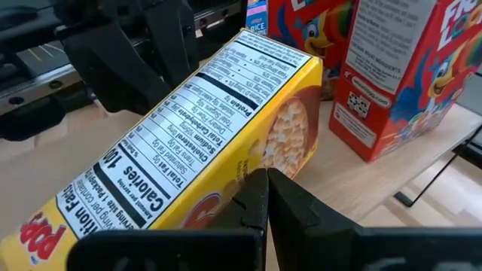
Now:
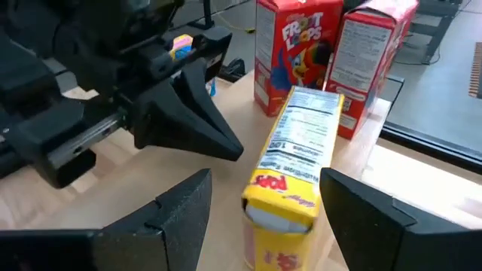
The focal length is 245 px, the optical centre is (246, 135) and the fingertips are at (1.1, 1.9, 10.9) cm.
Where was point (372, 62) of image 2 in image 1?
[404, 41]
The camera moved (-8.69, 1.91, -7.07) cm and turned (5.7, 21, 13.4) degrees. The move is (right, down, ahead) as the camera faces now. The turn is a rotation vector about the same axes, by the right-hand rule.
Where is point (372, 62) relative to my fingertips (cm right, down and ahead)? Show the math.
Same point in image 1: (404, 41)
Lens distortion: small
Without the rotation = (404, 41) rotated by (-5.7, -21, -13.4) degrees = (277, 59)
Parallax in x = 277 − 372 = -95 px
Pixels from centre = 277 − 246 = 31 px
Depth = (focal length × move right − pixels from centre × move ahead) / parallax = (245 × (-8.69) − 31 × (-7.07)) / (-95) = (-2129.05 − (-219.17)) / (-95) = -1909.88 / (-95) = 20.1 cm
Right of the camera = (x − centre x) × depth / focal length = (372 − 246) × 20.1 / 245 = 10.3 cm
Down from the camera = (y − centre y) × depth / focal length = (62 − 135) × 20.1 / 245 = -6.0 cm
Offset = (right, down, depth) − fingertips = (10.3, -6.0, 20.1) − (1.1, 1.9, 10.9) = (9.2, -7.9, 9.2) cm
Between the fingers? no
